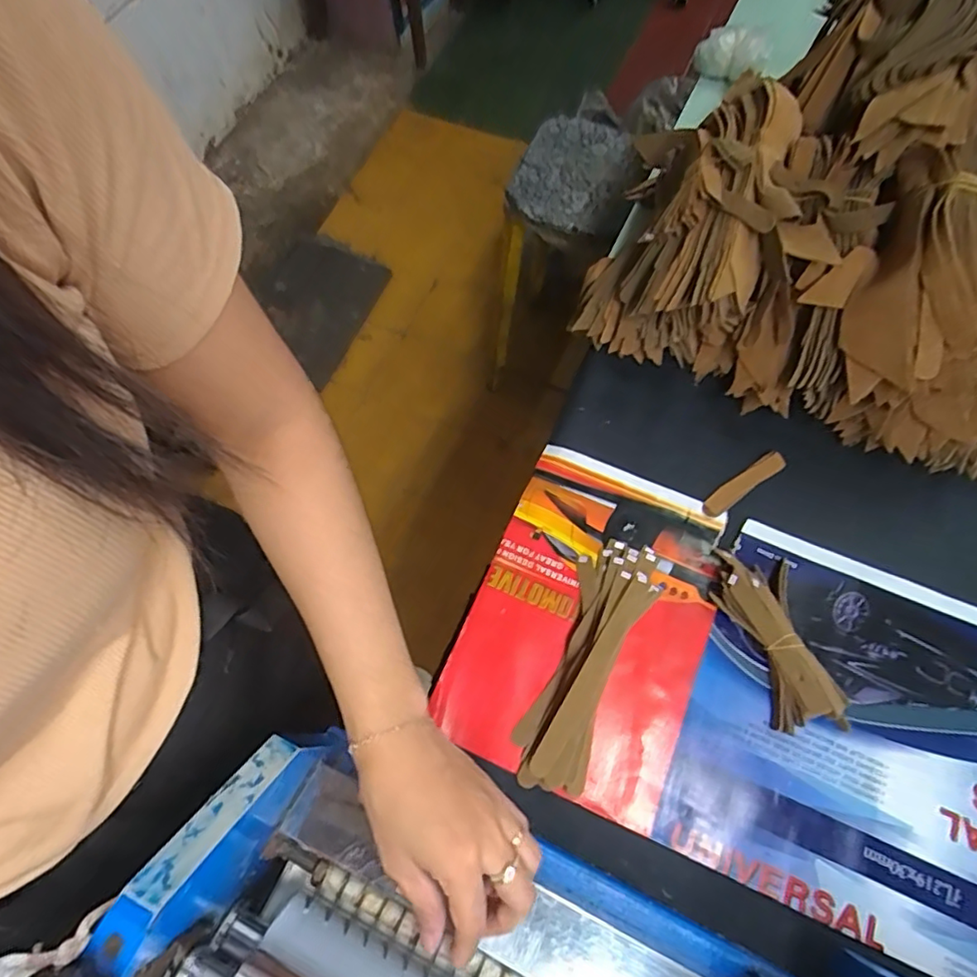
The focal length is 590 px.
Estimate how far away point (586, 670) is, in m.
0.479
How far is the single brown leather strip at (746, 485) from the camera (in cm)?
57.6
